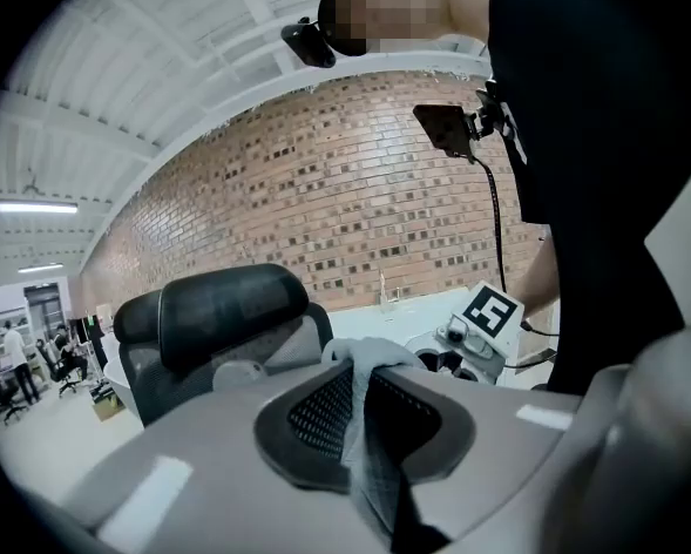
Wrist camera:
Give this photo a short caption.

Fisheye view of a brick-walled workspace

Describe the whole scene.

A fisheye camera looks across a bright room with a white ceiling and a long brick wall. A black office chair and a grey cloth are in front, and a person in dark clothing stands on the right near a black and white square marker. In the background on the left, there are people and more chairs.

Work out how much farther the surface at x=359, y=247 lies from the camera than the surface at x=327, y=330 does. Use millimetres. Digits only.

462

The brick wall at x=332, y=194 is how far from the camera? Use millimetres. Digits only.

1004

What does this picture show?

It is a wide-angle view of a workspace with a brick wall, a black office chair, a grey cloth and a person in dark clothing standing close to the camera.

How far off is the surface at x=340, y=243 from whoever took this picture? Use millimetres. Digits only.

1033

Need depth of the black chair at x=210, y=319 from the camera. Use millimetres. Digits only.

317

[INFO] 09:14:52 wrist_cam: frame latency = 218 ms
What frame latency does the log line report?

The log line reports a frame latency of 218 ms.

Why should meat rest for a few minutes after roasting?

Resting helps the meat hold on to its juices when it is cut.

